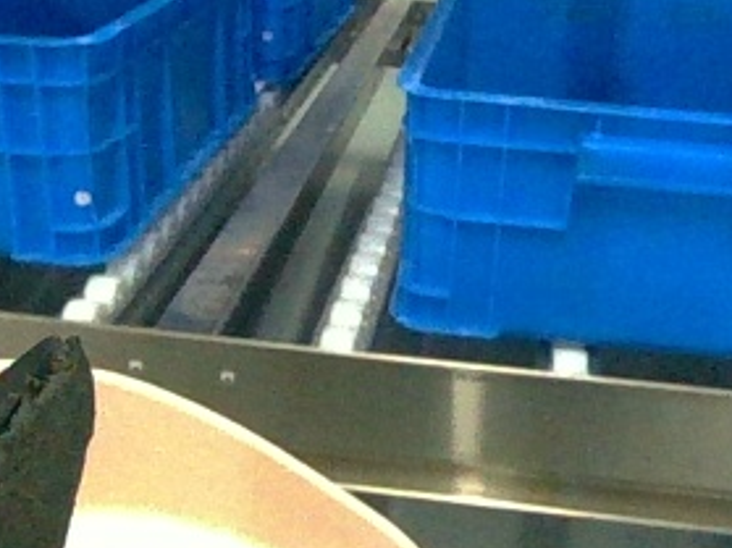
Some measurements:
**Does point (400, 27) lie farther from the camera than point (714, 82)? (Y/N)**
Y

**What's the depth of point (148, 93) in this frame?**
The distance from the camera to point (148, 93) is 78.3 cm.

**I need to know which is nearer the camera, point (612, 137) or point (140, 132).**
Weighing point (612, 137) against point (140, 132) for camera distance, the nearer is point (612, 137).

